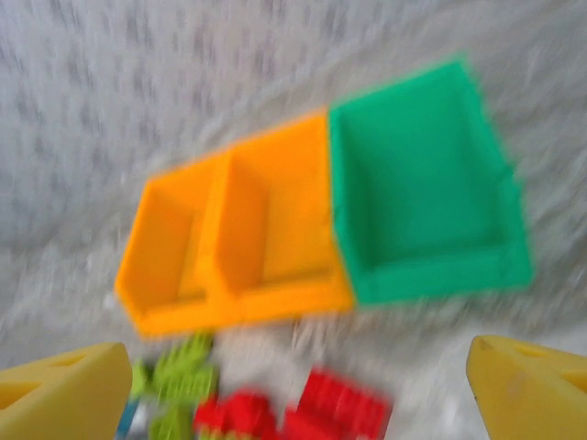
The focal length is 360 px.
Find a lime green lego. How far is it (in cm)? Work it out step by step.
Pixel: (190, 353)
Opposite edges: (153, 374), (211, 342)
Span in pixels = √((211 − 153)² + (374 − 342)²) = 66 px
Real span ≈ 6.5 cm
Distance = focal length × real span ÷ span in pixels = 360 × 6.5 ÷ 66 = 35.5 cm
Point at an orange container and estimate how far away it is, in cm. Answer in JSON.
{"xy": [231, 247], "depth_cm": 33.7}
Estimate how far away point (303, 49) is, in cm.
52.2
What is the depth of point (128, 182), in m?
0.601
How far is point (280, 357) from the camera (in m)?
0.318
